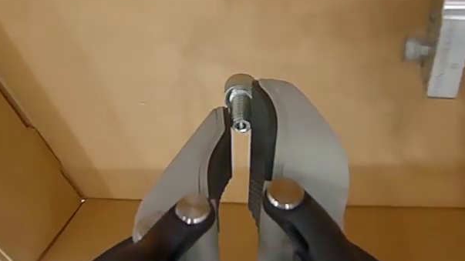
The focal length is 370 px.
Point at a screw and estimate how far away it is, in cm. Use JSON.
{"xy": [240, 85], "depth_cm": 12.5}
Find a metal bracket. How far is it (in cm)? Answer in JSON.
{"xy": [443, 51], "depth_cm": 12.3}
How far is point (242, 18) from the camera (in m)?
0.16
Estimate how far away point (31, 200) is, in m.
0.24
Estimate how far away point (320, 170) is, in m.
0.10
